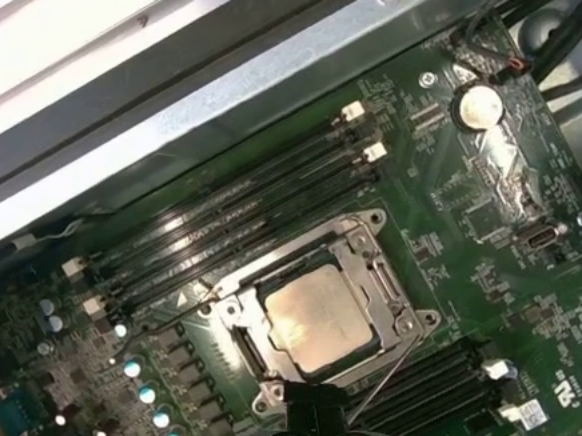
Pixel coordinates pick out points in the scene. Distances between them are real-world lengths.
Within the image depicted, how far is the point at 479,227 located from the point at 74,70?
0.744 feet

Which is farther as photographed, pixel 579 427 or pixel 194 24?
pixel 579 427

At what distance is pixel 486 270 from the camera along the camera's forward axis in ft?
0.853

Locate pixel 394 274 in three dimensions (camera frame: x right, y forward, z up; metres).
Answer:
(0.050, 0.257, -0.027)

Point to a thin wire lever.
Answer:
[385, 378]

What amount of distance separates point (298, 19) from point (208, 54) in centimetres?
1.9

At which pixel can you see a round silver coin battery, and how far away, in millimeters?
(477, 106), 248 millimeters

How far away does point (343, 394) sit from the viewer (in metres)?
0.150

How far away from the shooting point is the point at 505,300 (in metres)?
0.261

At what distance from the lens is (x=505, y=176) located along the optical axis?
0.838ft

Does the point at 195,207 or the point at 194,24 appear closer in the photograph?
the point at 194,24

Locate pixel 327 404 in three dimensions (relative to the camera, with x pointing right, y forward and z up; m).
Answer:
(0.010, 0.144, -0.050)

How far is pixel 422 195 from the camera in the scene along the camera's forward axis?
257mm

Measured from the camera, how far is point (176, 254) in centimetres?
26.1

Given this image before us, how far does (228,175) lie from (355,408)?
0.131m

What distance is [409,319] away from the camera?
0.257m

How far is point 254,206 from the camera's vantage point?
0.846 ft

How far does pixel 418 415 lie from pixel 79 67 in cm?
25.2
